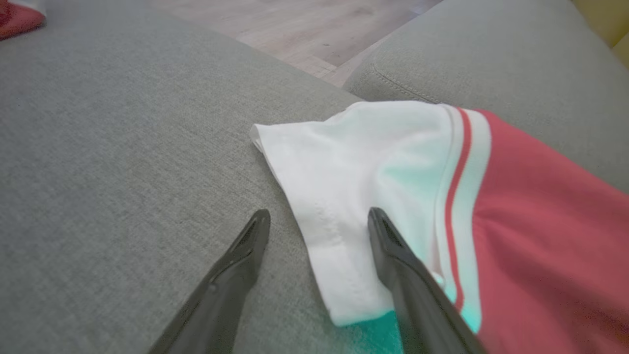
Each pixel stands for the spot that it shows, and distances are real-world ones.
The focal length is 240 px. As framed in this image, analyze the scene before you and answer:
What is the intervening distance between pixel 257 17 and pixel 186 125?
4.745 ft

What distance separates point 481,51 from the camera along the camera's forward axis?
1.222ft

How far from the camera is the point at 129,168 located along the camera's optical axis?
12.1 cm

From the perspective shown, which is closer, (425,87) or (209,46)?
(209,46)

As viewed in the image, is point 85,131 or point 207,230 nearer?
point 207,230

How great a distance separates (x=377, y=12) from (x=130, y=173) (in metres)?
2.013

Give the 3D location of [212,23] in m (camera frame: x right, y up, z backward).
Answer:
(-0.491, 0.827, -1.135)

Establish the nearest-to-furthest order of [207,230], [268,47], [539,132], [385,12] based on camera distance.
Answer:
1. [207,230]
2. [539,132]
3. [268,47]
4. [385,12]

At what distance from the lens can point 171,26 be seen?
0.808 feet

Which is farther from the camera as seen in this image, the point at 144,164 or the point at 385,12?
the point at 385,12

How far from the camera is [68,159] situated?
0.392 ft

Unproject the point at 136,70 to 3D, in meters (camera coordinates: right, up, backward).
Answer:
(-0.136, 0.097, -0.181)

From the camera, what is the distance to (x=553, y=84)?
339 millimetres

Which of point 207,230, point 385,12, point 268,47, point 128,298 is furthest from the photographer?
point 385,12

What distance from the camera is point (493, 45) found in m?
0.395

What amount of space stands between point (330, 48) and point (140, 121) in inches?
47.86

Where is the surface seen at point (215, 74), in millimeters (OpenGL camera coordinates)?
(-80, 99, -194)

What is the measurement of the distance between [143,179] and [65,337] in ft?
0.229

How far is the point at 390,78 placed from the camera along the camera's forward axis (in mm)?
347

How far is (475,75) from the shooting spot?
332 millimetres

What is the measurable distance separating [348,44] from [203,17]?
2.394 ft

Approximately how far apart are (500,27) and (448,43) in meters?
0.205

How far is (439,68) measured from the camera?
13.43 inches
